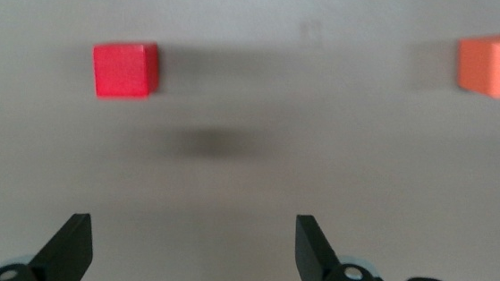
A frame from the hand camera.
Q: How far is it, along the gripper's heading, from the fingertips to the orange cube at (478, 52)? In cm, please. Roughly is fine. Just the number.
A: 16
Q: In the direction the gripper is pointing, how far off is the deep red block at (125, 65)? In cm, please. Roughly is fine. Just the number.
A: 16
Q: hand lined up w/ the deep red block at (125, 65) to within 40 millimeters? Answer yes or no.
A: No
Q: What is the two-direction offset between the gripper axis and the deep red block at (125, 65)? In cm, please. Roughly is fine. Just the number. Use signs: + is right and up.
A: (-7, +7)
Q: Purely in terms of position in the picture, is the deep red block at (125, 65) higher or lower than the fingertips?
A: Higher
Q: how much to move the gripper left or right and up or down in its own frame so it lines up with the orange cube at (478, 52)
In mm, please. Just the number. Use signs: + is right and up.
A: (+255, +85)
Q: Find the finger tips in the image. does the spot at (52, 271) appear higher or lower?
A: Lower
